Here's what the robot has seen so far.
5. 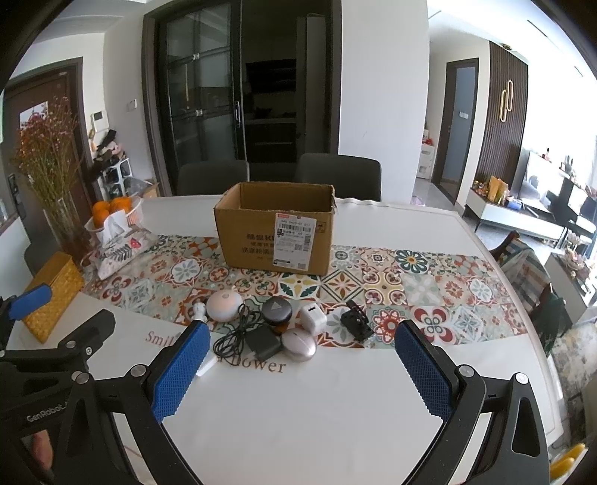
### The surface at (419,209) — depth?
0.761m

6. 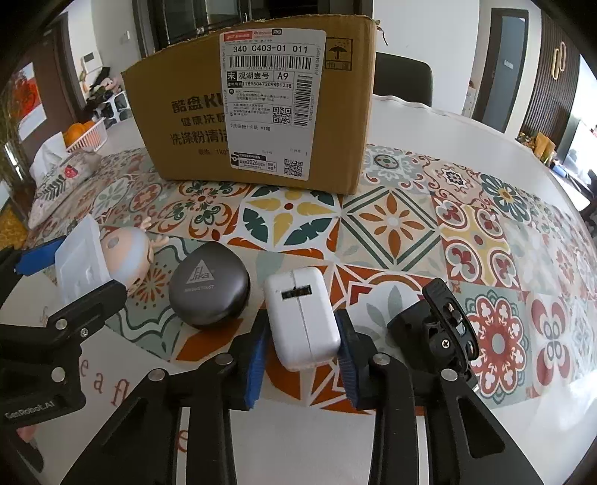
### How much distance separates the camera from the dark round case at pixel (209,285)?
0.124m

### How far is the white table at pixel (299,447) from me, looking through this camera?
0.094m

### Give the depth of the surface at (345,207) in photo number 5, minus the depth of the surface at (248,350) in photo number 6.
0.665m

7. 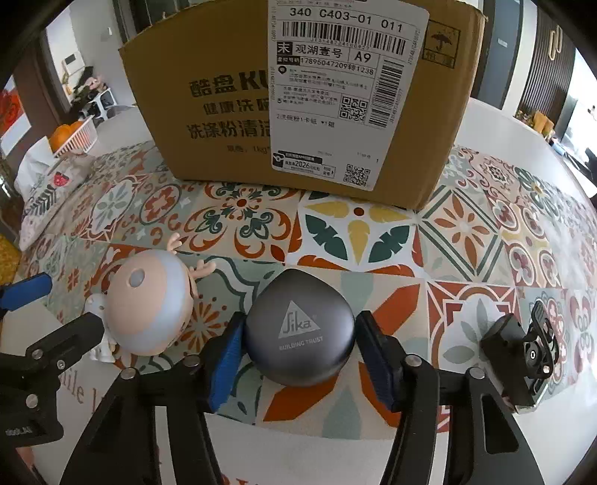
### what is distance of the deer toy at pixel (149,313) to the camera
0.102m

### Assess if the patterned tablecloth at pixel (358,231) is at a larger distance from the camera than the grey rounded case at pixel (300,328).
Yes

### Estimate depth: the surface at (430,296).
0.128m

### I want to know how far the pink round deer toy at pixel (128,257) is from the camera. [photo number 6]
0.138m

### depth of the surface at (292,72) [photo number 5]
2.451m

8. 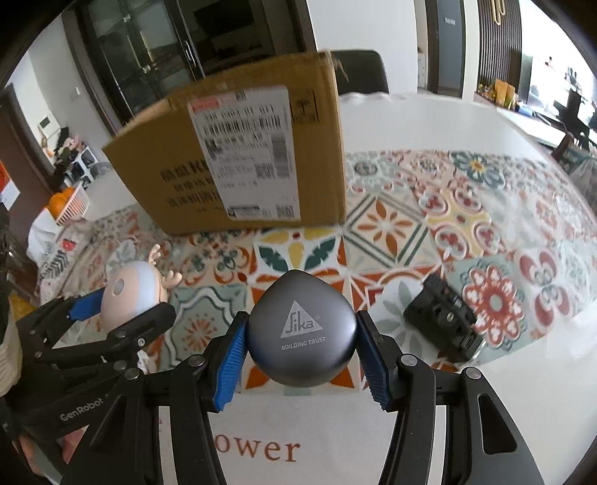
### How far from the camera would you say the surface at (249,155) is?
0.159m

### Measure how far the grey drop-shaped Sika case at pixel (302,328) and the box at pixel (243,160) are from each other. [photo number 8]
0.134m

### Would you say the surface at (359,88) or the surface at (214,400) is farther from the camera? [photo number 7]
The surface at (359,88)

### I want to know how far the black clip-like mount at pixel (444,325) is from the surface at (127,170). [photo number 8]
0.306m

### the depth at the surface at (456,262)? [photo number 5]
0.527m

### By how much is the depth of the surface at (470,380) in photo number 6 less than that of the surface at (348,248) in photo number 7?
0.062m

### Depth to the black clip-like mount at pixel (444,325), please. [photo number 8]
0.131m

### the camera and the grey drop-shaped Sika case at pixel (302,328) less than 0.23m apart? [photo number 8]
Yes

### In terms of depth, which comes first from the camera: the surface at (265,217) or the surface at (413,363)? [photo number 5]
The surface at (413,363)

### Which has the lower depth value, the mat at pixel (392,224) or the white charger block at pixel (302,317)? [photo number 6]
The white charger block

